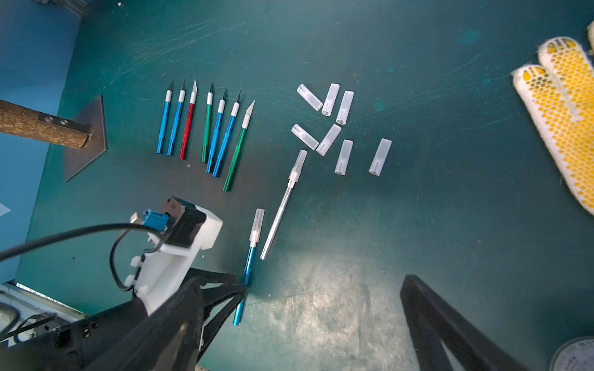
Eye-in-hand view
Which side would I find the whitish knife seen at 280,212 on relative to my fingers, left or right? Left.
What's the remaining forward stroke to the whitish knife seen at 280,212? 0.165 m.
